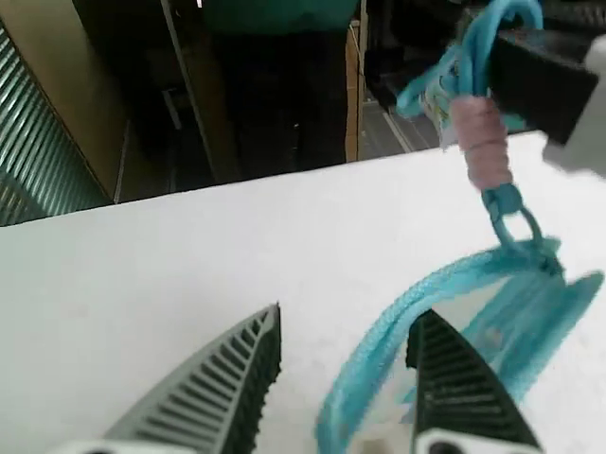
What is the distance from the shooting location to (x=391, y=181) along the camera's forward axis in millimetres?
559

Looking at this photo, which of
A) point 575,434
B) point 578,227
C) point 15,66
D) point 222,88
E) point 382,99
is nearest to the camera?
point 575,434

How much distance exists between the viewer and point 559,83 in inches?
4.92

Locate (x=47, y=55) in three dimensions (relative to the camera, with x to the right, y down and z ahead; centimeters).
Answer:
(-64.3, -43.6, 107.9)

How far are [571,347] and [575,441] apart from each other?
8.4cm

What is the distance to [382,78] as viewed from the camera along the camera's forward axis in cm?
224.1

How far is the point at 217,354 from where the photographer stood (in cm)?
10.4

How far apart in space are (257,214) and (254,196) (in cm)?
3.5

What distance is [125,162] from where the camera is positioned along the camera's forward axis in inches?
58.43

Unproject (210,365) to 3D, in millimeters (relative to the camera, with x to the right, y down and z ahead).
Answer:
(-21, 32, 99)

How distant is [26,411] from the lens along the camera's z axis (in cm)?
39.5

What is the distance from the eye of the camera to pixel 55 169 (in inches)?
40.54

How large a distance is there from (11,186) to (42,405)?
2.066 ft

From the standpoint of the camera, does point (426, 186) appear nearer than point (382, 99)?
Yes

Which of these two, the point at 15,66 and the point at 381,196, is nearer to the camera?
the point at 381,196

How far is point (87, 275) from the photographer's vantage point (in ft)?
1.640

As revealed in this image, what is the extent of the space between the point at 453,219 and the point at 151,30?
58.68 inches

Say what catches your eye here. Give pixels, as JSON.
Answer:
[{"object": "brighter blue zipper band", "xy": [397, 313]}]
